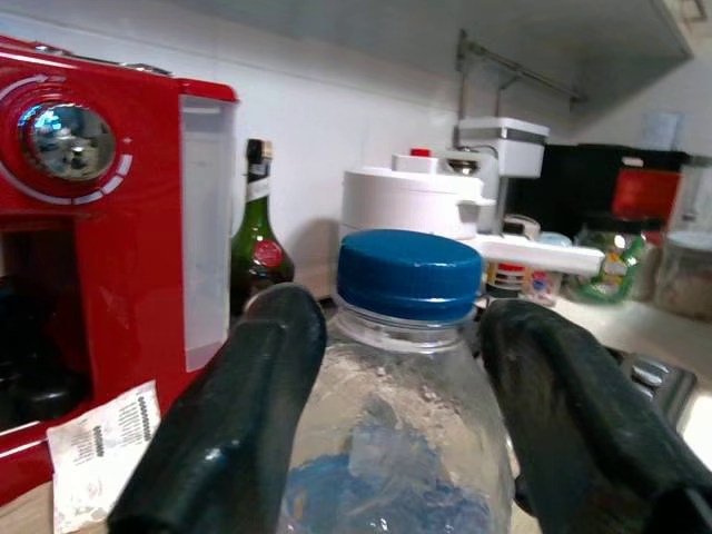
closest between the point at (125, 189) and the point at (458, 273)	The point at (458, 273)
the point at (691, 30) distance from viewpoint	1112 millimetres
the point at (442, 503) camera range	104 millimetres
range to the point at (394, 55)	800 millimetres
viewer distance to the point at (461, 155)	793 millimetres
